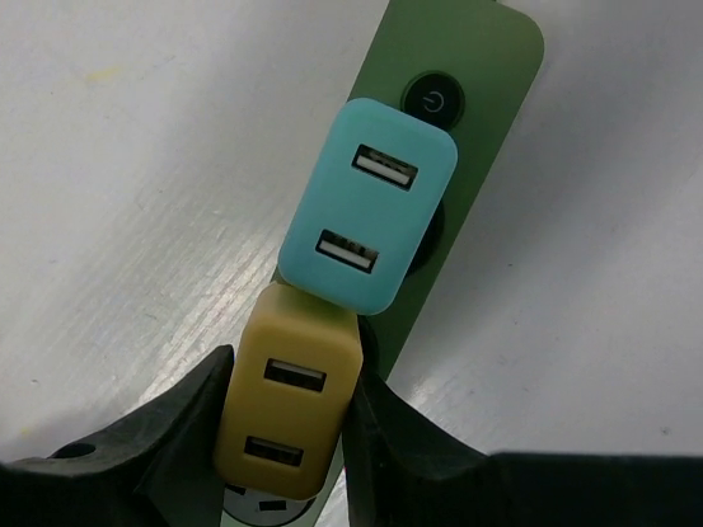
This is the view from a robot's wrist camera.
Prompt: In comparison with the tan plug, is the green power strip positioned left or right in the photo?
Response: right

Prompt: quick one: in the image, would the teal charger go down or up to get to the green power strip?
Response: up

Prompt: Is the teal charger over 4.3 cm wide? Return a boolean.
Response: false

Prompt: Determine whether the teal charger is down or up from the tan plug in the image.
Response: up

